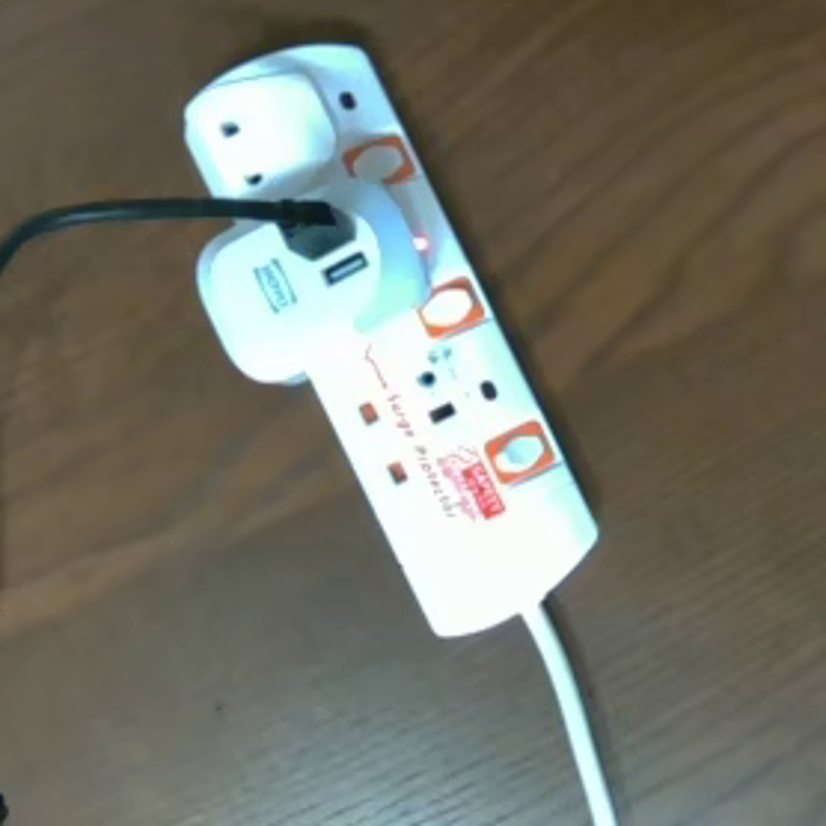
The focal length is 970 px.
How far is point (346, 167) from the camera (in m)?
0.321
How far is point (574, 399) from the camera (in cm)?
34.3
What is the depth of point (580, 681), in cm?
34.6
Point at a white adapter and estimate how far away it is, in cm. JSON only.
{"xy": [361, 316], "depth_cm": 29.2}
